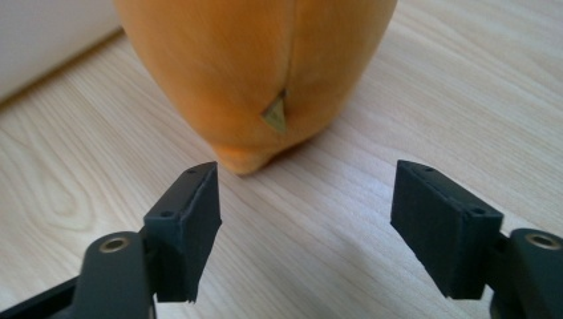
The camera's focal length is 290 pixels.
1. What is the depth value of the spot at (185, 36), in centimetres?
Roughly 8 cm
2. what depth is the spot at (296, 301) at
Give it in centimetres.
Roughly 11 cm
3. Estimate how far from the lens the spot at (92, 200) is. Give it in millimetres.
Roughly 136 mm
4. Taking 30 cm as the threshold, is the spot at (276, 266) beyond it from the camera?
No
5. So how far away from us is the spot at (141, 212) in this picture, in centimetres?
Roughly 13 cm
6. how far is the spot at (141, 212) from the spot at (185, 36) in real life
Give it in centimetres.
Roughly 9 cm
